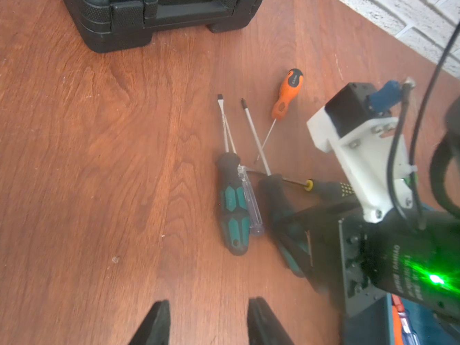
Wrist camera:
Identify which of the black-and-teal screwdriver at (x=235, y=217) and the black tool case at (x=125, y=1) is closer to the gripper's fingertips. black-and-teal screwdriver
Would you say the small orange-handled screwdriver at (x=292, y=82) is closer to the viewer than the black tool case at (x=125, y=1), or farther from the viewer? farther
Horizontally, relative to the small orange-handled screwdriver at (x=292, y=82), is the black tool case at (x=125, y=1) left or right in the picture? left
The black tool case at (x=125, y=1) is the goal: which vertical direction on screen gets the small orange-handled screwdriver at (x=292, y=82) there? up
